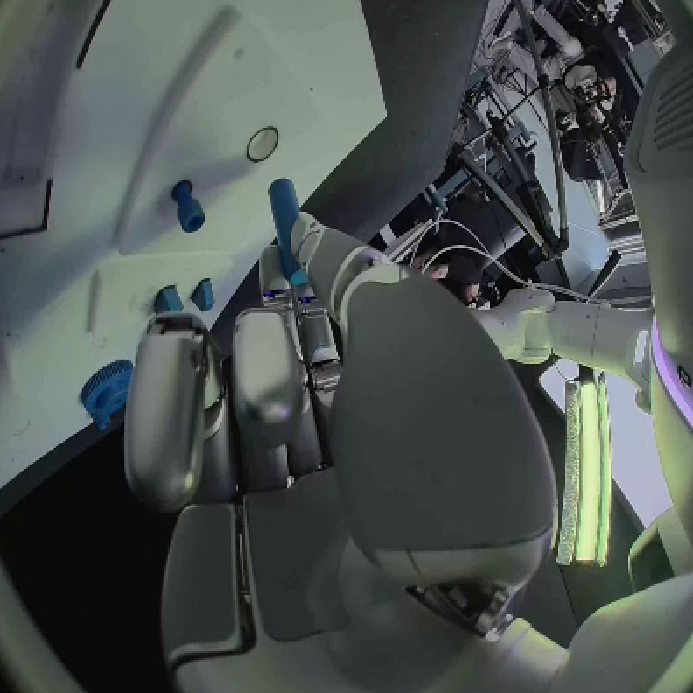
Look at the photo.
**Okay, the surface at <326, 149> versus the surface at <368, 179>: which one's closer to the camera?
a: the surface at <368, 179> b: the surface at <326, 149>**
b

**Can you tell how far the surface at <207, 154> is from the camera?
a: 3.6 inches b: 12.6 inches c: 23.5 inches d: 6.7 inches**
a

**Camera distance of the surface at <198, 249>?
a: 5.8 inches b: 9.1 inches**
a

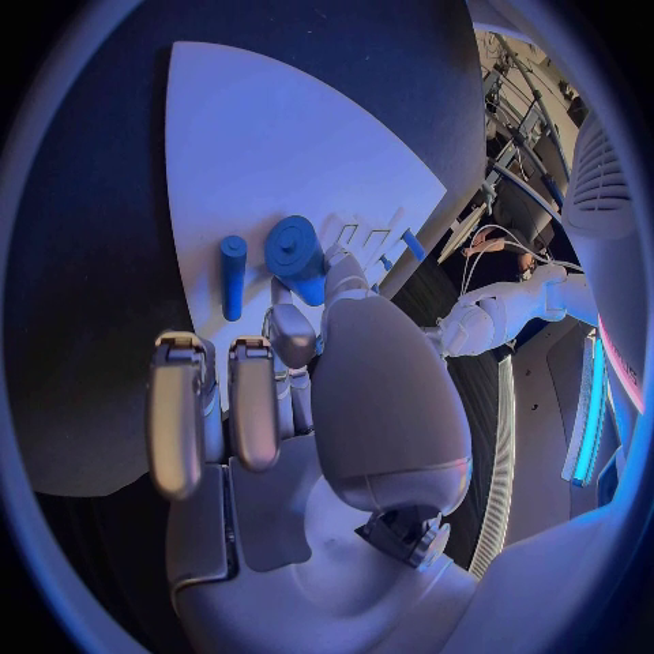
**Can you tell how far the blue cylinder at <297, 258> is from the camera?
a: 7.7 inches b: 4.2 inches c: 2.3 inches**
b

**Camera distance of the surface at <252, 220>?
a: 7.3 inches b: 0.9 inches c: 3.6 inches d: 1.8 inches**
c

